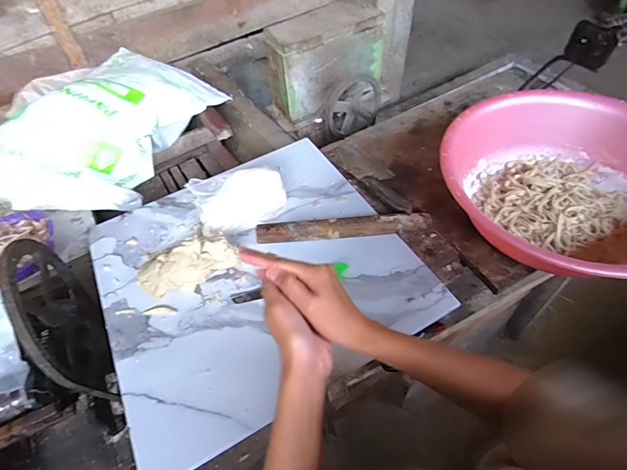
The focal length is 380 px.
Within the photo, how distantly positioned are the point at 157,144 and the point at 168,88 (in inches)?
6.68

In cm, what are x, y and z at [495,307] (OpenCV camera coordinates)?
(47.9, 19.0, 98.9)

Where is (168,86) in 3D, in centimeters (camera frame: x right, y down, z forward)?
(-43.7, -44.9, 113.6)

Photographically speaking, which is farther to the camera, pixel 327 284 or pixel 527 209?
pixel 527 209

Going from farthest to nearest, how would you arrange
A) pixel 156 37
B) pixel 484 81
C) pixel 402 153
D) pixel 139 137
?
pixel 156 37, pixel 139 137, pixel 484 81, pixel 402 153

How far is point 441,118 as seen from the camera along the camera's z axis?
2.879 ft

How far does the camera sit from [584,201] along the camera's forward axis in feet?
2.18

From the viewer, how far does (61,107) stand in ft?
3.39

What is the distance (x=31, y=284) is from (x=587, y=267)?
2.692 ft

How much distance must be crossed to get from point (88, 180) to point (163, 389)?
0.77 metres

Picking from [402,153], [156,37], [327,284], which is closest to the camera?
[327,284]

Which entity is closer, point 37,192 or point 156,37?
point 37,192

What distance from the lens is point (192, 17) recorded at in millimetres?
1556

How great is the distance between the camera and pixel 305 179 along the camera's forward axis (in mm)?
774

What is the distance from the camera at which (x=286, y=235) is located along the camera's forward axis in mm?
646

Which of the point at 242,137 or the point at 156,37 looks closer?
the point at 242,137

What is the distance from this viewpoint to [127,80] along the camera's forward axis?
109.2 centimetres

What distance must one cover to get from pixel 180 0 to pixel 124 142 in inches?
31.21

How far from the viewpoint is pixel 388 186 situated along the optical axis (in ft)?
2.44

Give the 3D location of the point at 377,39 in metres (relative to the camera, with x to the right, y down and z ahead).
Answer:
(0.193, -0.594, 1.138)

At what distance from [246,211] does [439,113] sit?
0.52 metres

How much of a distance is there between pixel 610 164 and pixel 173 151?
119.6 cm

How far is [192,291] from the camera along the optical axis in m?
0.63
